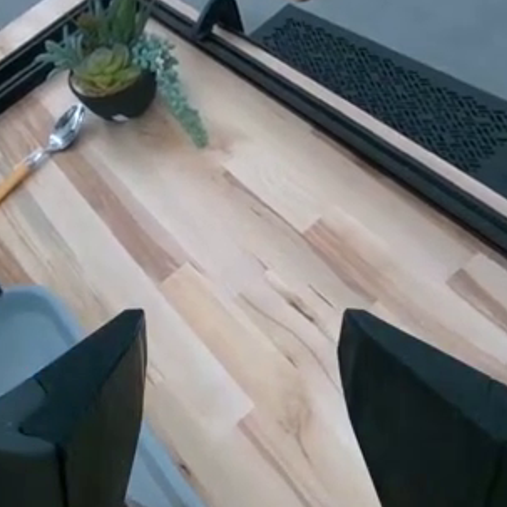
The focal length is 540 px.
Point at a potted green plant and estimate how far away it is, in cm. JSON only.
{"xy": [116, 61], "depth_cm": 59.6}
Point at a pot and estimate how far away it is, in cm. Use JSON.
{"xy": [121, 106], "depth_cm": 61.9}
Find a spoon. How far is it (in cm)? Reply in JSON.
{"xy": [69, 124], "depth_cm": 66.2}
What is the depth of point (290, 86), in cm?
59.0
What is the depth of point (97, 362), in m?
0.080
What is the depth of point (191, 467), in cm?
42.0
